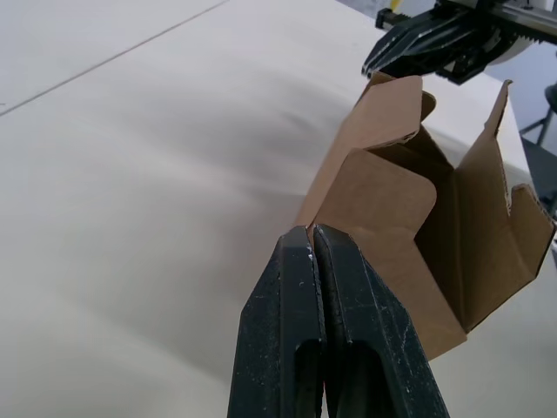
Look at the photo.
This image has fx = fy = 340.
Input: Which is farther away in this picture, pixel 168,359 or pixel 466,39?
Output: Pixel 466,39.
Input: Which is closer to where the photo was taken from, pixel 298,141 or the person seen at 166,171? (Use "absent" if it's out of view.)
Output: absent
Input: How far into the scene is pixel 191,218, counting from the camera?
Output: Roughly 19.2 cm.
